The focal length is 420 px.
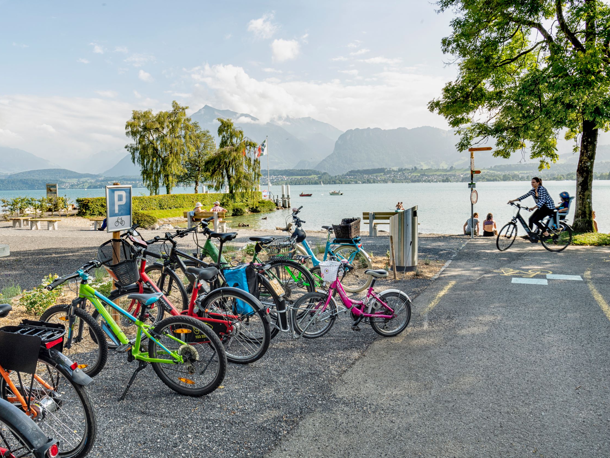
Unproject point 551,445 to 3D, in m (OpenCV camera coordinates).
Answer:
(1.59, 1.39, 2.69)

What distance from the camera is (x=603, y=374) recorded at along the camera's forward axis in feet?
12.0

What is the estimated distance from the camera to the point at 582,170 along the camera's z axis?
13491mm

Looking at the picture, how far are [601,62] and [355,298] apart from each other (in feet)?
36.7

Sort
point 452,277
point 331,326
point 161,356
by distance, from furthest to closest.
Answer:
point 452,277 → point 331,326 → point 161,356

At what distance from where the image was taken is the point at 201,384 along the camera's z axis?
11.6ft

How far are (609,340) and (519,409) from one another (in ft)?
6.98

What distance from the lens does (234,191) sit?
31343 mm

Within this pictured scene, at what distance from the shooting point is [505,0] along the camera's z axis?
1264 centimetres

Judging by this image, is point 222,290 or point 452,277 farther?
point 452,277

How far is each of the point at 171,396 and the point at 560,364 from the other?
3.52 m

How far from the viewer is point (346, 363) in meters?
4.12

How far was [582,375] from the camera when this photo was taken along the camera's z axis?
144 inches

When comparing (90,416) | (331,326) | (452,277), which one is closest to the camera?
(90,416)

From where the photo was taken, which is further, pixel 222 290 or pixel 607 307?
pixel 607 307

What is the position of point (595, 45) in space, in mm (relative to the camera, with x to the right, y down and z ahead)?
(8207, -5198, 11750)

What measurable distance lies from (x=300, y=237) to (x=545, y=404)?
142 inches

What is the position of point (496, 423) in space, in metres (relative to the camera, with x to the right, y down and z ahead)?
(1.35, 1.37, 2.95)

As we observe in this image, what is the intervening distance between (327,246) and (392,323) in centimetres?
220

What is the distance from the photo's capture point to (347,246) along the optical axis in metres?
6.95

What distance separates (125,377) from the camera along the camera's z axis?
393 centimetres

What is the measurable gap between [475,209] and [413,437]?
170 feet

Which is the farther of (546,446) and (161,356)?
(161,356)
